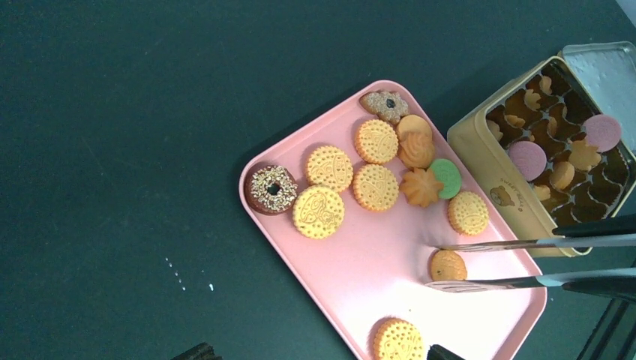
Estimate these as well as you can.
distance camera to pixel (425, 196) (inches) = 13
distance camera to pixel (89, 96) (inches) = 10
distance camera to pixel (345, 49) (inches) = 14
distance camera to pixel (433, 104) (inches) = 15
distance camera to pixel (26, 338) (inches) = 9
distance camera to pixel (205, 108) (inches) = 12
